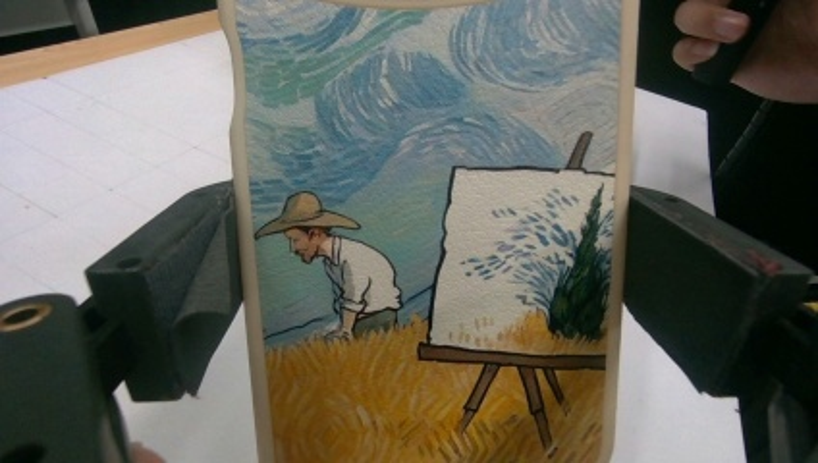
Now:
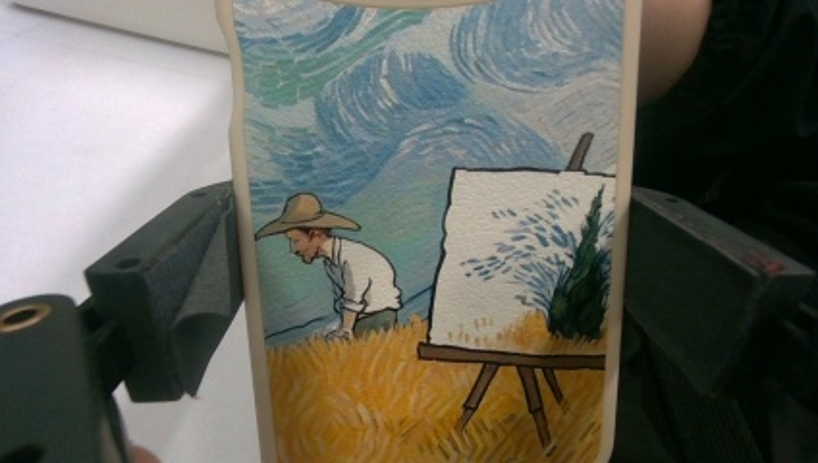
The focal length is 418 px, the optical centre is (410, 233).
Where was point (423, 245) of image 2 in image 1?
moved
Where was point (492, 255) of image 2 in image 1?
moved
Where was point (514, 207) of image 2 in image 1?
moved
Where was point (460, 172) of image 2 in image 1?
moved
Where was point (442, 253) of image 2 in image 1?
moved
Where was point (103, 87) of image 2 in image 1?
hidden
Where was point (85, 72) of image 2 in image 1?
hidden
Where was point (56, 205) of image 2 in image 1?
hidden
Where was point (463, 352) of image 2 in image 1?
moved
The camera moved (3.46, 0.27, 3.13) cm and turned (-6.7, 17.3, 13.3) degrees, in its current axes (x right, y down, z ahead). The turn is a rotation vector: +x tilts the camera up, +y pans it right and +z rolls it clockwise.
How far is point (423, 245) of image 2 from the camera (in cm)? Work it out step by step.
Match in image 1: it moved, so can't triangulate
Depth ~ 8.0 cm
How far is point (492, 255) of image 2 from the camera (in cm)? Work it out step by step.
Match in image 1: it moved, so can't triangulate
Depth ~ 8.0 cm
